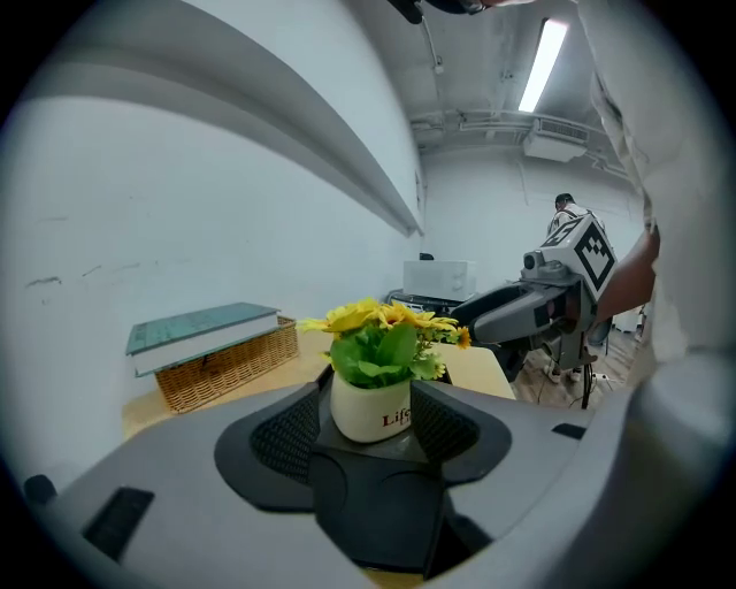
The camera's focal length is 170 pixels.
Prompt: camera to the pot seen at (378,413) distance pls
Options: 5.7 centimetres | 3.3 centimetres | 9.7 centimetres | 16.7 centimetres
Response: 16.7 centimetres

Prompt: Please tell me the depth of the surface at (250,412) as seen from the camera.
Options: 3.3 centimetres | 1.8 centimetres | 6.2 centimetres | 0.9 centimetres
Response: 6.2 centimetres

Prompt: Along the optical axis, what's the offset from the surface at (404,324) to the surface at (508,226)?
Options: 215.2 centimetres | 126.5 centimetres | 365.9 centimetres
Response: 215.2 centimetres

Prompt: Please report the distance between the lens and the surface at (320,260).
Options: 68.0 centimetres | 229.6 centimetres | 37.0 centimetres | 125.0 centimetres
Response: 68.0 centimetres

